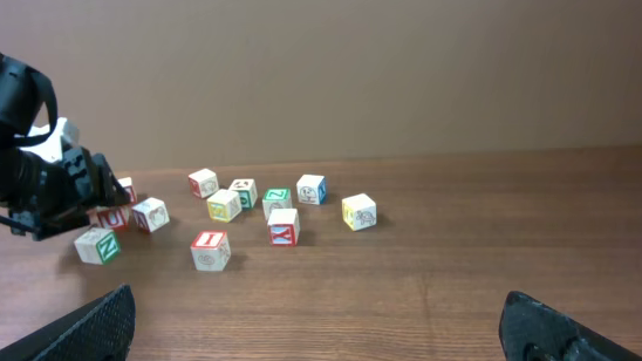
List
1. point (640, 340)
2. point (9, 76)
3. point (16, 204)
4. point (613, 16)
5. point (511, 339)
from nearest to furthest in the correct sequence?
point (511, 339)
point (640, 340)
point (9, 76)
point (16, 204)
point (613, 16)

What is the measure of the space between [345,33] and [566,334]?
53.6 centimetres

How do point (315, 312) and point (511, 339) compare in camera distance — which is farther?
point (315, 312)

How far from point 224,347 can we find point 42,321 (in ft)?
0.61

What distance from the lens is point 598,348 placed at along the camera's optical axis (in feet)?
0.22

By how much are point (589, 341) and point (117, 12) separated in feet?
2.15

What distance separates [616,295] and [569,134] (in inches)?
13.84

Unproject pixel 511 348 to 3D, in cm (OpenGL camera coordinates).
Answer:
(4.5, -4.0, -9.1)

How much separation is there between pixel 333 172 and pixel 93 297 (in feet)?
1.16

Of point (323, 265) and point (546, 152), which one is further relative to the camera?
point (546, 152)

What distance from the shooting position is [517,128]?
1.980 feet

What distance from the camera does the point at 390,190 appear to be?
53.1 cm

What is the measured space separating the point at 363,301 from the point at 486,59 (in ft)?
1.35

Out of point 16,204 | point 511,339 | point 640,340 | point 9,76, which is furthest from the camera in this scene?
point 16,204

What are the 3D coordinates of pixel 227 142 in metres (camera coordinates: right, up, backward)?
(-0.157, 0.064, -0.638)

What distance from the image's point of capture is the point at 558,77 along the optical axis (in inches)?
22.20

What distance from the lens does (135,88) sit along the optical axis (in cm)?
60.2

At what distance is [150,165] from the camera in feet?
2.18

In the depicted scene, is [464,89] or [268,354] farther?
[464,89]

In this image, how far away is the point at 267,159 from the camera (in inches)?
25.59

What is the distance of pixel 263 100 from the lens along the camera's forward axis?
602 mm

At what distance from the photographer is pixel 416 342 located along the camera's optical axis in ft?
1.00

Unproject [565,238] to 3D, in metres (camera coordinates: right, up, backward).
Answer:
(0.261, -0.062, -0.407)
